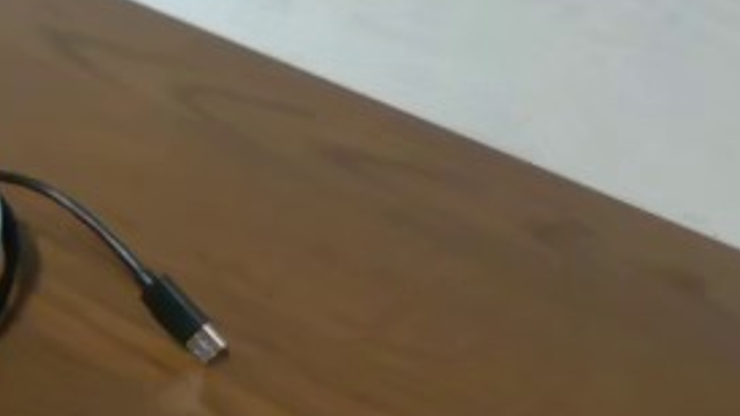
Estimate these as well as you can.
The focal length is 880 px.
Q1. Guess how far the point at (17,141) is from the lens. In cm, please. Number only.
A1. 45.0

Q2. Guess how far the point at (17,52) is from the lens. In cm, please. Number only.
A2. 52.9

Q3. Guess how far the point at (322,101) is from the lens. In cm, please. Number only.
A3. 60.6

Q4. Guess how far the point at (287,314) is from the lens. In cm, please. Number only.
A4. 39.8

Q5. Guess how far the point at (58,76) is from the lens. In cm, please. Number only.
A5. 51.9

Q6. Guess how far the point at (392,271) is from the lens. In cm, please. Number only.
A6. 45.2

